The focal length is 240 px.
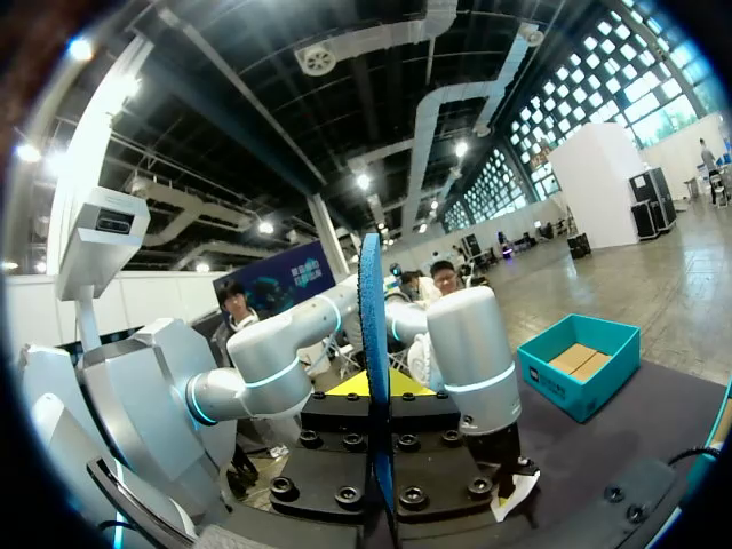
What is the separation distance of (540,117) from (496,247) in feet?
14.59

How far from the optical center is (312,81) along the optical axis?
3.01 m

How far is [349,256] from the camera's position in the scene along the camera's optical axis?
22.587ft

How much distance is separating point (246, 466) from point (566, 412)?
2.55 m

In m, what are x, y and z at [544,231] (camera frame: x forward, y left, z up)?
(6.217, -5.127, 1.565)

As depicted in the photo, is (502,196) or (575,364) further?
(502,196)

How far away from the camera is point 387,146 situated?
5508mm

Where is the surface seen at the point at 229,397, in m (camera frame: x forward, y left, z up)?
(0.357, 0.295, -0.224)

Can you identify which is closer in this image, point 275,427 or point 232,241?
point 275,427

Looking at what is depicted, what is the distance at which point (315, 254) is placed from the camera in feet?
6.38

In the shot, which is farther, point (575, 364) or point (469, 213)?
point (469, 213)

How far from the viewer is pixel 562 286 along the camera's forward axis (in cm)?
328.4

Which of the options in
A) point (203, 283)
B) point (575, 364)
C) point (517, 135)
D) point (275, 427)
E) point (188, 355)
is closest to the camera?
point (188, 355)

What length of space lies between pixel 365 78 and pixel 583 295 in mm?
5073

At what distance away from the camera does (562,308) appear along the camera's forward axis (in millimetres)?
2628

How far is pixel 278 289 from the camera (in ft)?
6.06

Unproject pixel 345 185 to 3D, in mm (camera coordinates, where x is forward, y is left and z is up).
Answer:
(6352, 1010, 2681)

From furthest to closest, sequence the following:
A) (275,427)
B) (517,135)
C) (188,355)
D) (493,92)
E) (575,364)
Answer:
(517,135) → (493,92) → (275,427) → (575,364) → (188,355)

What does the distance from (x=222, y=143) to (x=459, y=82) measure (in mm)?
4939

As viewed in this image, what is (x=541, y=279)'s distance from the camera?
4.15 meters

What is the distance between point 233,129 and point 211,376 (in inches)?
170.05

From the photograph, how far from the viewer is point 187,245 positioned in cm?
493.5

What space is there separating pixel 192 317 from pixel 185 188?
10.946 ft
